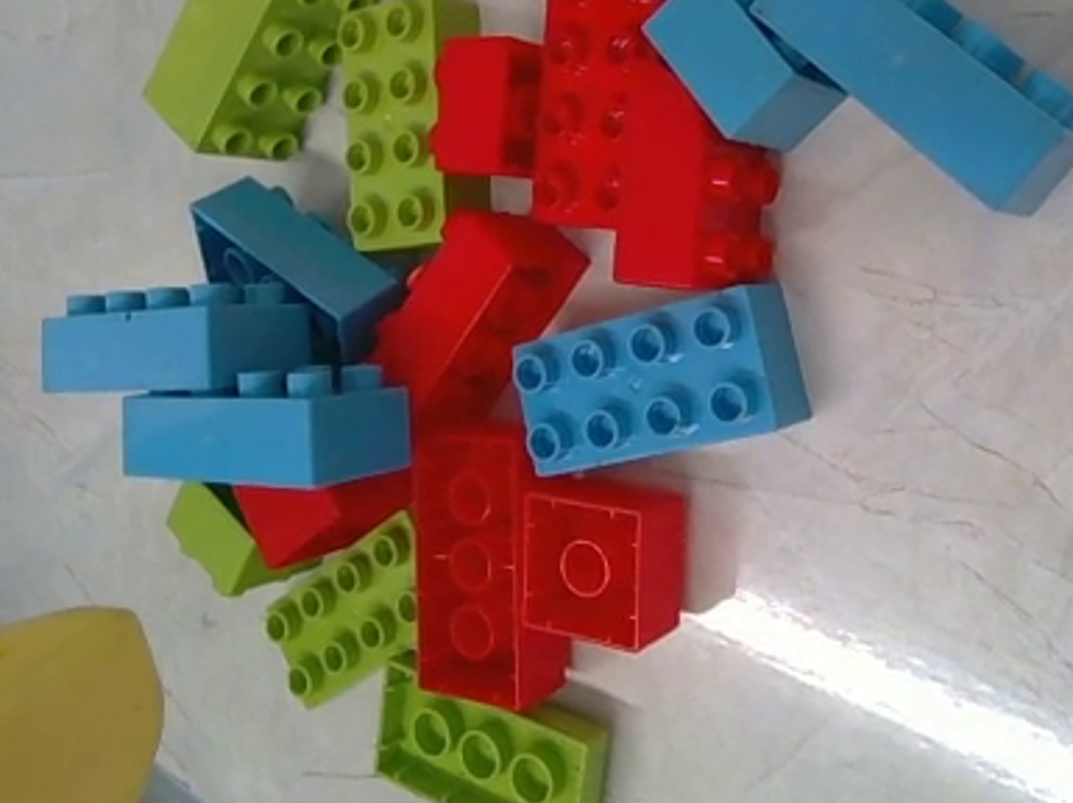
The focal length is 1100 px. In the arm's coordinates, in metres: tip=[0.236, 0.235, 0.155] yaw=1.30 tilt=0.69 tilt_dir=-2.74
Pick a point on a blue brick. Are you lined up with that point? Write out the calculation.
Blue brick: at (700, 369)
Going straight down, the gripper lands at: (1024, 457)
Error right in the picture ~ -0.064 m
Error up in the picture ~ 0.018 m
Picture right, in the arm's axes = (cos(yaw), sin(yaw)) = (cos(1.30), sin(1.30)) = (0.267, 0.964)
Picture up, in the arm's axes = (-sin(yaw), cos(yaw)) = (-0.964, 0.267)
Move = error right * picture right + error up * picture up = -0.064 * (0.267, 0.964) + 0.018 * (-0.964, 0.267) = (-0.034, -0.057) m
Target = tip + move = (0.236, 0.235) + (-0.034, -0.057) = (0.202, 0.178) m
Distance to move = sqrt((-0.034)**2 + (-0.057)**2) = 0.066 m
Lined up (within 0.02 m)? 0.066 >= 0.02, so no
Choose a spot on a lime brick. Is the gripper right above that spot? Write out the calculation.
Lime brick: at (241, 73)
Going straight down, the gripper lands at: (1024, 457)
Error right in the picture ~ -0.196 m
Error up in the picture ~ 0.095 m
Picture right, in the arm's axes = (cos(yaw), sin(yaw)) = (cos(1.30), sin(1.30)) = (0.267, 0.964)
Picture up, in the arm's axes = (-sin(yaw), cos(yaw)) = (-0.964, 0.267)
Move = error right * picture right + error up * picture up = -0.196 * (0.267, 0.964) + 0.095 * (-0.964, 0.267) = (-0.144, -0.164) m
Target = tip + move = (0.236, 0.235) + (-0.144, -0.164) = (0.092, 0.071) m
Distance to move = sqrt((-0.144)**2 + (-0.164)**2) = 0.218 m
Lined up (within 0.02 m)? 0.218 >= 0.02, so no
